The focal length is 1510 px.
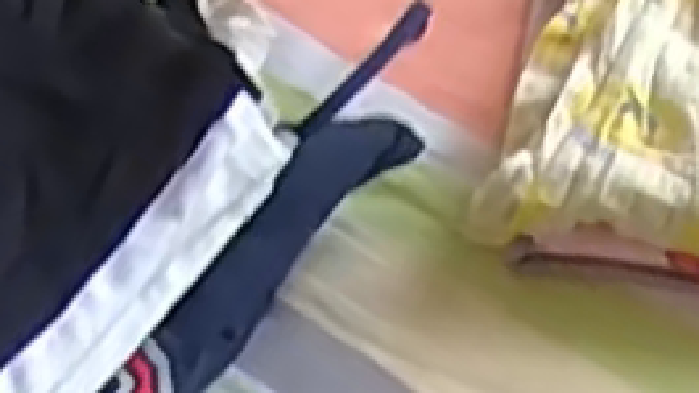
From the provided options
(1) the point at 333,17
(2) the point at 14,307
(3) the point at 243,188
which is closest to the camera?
(2) the point at 14,307

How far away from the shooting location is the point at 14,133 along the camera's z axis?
25.88 inches

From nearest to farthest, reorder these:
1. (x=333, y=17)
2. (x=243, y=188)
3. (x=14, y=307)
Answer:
(x=14, y=307), (x=243, y=188), (x=333, y=17)

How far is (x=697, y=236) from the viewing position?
0.691 meters

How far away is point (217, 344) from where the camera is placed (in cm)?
68.7

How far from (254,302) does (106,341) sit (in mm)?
88

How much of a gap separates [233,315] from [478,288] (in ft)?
0.410

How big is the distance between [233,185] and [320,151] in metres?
0.061

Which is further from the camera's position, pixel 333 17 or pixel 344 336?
pixel 333 17

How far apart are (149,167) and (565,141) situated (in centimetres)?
20.1

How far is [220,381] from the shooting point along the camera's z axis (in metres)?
0.726

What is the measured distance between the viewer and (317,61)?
2.819ft

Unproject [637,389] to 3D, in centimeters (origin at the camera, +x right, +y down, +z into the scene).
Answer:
(13.3, 8.9, 69.4)

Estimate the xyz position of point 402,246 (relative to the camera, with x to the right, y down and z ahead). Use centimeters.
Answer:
(2.7, 2.5, 76.7)

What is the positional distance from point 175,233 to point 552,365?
0.620 ft

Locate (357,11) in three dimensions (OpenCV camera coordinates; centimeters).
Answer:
(0.5, -10.6, 87.4)

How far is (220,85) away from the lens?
2.194 feet

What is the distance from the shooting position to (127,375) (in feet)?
2.184

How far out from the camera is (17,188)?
0.643 m

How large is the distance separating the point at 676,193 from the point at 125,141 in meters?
0.250

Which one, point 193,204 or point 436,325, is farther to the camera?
point 436,325

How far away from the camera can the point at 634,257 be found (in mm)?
724

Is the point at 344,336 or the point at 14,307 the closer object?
the point at 14,307
